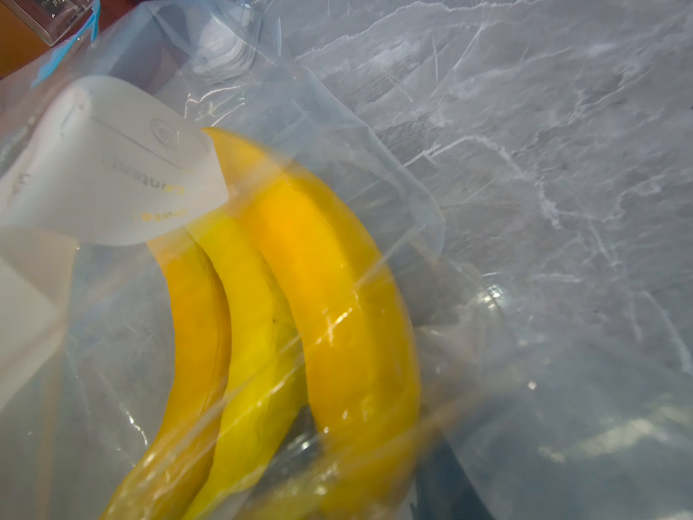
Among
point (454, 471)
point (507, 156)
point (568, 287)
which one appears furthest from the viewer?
point (507, 156)

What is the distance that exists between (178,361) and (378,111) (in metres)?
0.158

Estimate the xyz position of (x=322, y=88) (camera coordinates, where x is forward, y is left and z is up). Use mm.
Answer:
(201, 16, 111)

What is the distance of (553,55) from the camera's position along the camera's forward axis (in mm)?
136

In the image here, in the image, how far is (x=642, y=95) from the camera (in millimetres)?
115

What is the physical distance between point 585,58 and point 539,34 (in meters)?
0.027

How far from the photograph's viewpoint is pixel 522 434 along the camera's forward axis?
0.107 meters

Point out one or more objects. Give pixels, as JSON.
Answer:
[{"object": "banana", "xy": [339, 293]}]

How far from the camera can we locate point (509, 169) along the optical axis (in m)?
0.132

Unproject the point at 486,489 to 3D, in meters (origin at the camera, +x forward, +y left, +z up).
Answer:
(0.107, -0.053, -0.080)

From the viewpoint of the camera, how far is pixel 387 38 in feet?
0.611

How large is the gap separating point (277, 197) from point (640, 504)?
0.151 metres

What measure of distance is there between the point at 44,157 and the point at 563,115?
19.5 centimetres

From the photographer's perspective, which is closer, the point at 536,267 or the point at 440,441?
the point at 440,441

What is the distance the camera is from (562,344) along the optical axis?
0.353 feet

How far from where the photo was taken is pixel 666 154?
10.7 centimetres

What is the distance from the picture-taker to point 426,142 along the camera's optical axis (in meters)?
0.155

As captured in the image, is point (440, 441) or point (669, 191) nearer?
point (440, 441)
